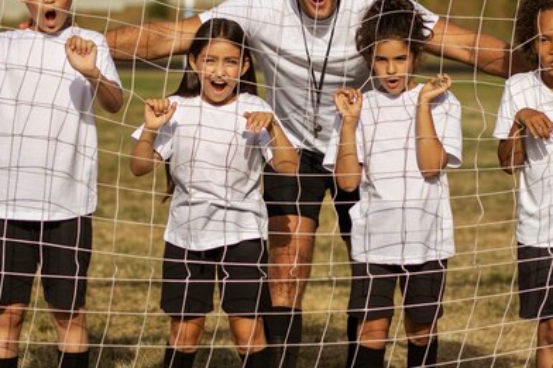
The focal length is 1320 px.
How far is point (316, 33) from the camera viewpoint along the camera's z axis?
4741 mm

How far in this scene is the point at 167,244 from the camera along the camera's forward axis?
451 centimetres

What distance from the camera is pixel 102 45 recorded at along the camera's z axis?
4430mm

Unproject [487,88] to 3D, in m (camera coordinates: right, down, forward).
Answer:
(3.19, -1.45, 19.95)

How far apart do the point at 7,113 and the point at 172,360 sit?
1008mm

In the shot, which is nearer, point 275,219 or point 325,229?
point 275,219

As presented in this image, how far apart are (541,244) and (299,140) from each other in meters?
0.97

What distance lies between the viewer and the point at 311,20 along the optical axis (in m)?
4.73

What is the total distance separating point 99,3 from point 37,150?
23.7m

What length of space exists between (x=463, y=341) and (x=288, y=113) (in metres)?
1.64

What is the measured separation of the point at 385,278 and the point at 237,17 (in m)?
1.08

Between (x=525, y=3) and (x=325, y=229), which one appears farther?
(x=325, y=229)

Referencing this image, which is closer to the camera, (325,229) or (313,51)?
(313,51)

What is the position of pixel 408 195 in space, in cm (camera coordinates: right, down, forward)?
(45, 4, 445)

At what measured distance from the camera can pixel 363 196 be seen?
4.51 m

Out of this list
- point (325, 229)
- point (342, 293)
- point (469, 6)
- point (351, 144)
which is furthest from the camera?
point (469, 6)

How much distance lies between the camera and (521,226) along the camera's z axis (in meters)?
4.50

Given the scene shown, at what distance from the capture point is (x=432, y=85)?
4379 mm

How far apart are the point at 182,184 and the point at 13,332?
76 centimetres

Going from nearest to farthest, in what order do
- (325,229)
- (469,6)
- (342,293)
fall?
1. (342,293)
2. (325,229)
3. (469,6)

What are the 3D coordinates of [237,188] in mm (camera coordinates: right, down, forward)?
(-131, 14, 4463)

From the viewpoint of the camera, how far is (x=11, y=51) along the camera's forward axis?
4441 millimetres

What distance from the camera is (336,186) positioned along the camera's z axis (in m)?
4.81
